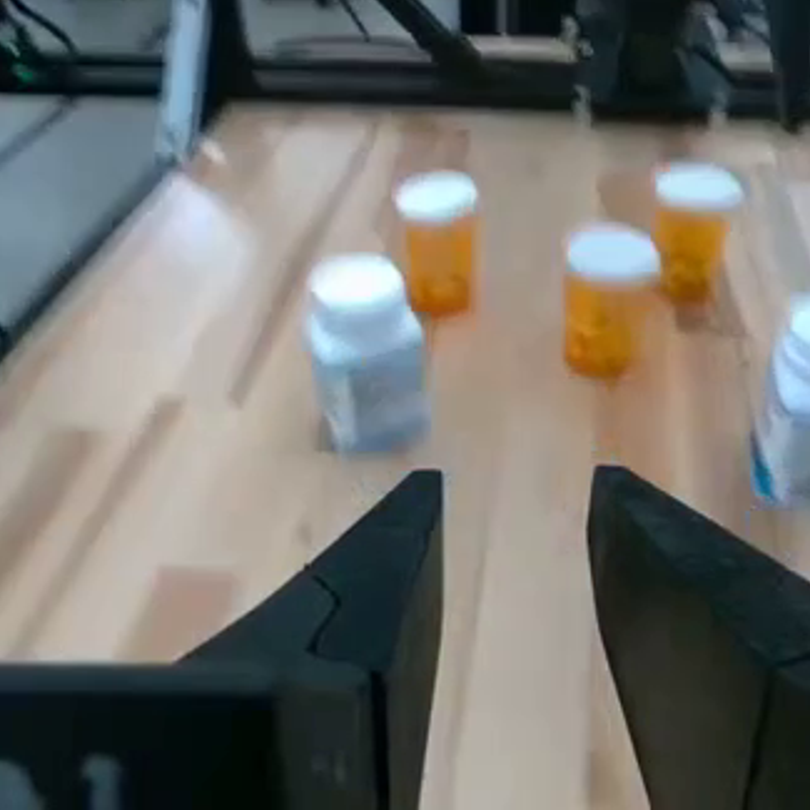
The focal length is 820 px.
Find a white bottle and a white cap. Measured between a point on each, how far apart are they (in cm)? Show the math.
White bottle: at (367, 337), depth ≈ 34.7 cm
White cap: at (611, 252), depth ≈ 39.1 cm
Gap in the image plane ≈ 12.1 cm
Depth gap = 39.1 − 34.7 = 4.4 cm
Distance = √(gap in the image plane² + depth gap²) = √(12.1² + 4.4²) = 12.9 cm
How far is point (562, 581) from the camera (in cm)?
32.8
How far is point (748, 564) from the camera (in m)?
0.08
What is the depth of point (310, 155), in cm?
64.5
